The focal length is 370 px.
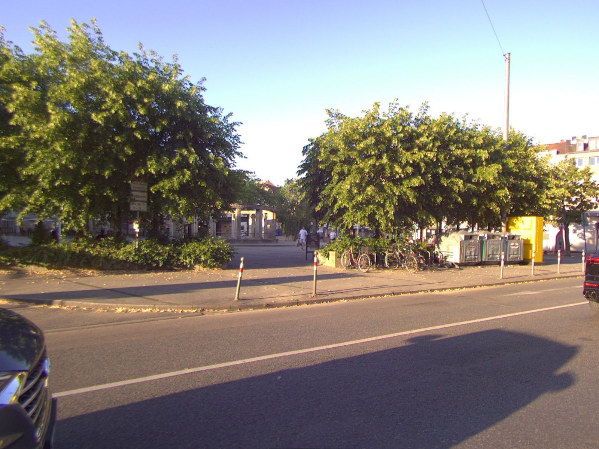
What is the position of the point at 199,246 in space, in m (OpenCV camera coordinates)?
(-3.76, 0.80, 13.97)

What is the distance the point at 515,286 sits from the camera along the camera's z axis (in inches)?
436

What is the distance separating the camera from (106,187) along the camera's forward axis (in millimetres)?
12548

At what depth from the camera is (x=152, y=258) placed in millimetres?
13309

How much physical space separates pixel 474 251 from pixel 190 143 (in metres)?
13.1

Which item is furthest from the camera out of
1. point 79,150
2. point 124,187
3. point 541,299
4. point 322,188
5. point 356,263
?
point 322,188

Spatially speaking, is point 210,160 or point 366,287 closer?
point 366,287

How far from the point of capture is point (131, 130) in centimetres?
1224

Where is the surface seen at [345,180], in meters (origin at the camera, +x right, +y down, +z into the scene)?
(1.83, -1.67, 14.68)

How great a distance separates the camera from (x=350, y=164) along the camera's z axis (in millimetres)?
15219

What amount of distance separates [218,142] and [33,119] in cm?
611

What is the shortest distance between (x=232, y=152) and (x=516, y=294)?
11.2 meters

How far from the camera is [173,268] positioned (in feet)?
44.1

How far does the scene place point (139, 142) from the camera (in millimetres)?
12906

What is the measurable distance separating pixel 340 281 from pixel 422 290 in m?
2.36

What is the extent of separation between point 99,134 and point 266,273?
7.00 metres

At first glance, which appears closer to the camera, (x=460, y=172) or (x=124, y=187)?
(x=124, y=187)

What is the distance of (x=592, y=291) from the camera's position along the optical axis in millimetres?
6411

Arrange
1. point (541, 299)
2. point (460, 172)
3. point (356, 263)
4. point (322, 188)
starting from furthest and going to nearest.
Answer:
point (460, 172) > point (322, 188) > point (356, 263) > point (541, 299)

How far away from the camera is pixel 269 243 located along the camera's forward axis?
31.3m

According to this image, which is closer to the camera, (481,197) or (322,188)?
(322,188)

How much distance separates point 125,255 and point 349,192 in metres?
8.95

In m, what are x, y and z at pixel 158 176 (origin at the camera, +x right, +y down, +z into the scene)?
(-5.05, -1.64, 13.29)
